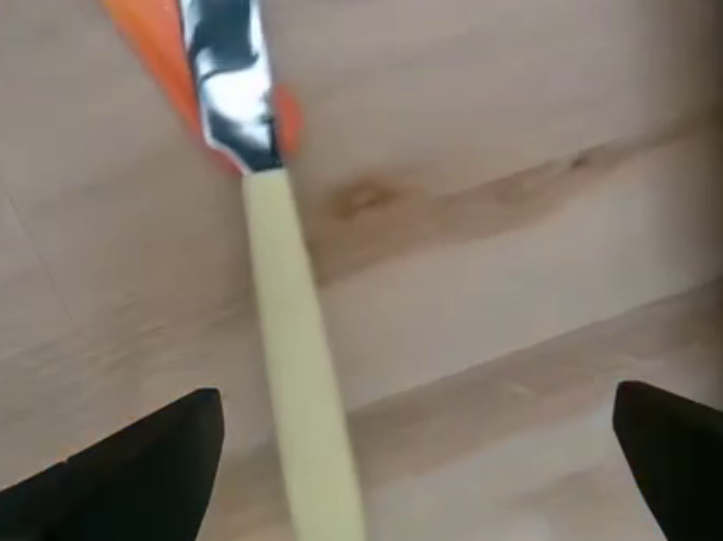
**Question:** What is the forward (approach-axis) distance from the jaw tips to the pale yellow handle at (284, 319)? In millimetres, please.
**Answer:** 39 millimetres

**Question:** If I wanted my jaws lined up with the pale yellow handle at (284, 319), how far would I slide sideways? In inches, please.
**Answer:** left: 1.2 inches

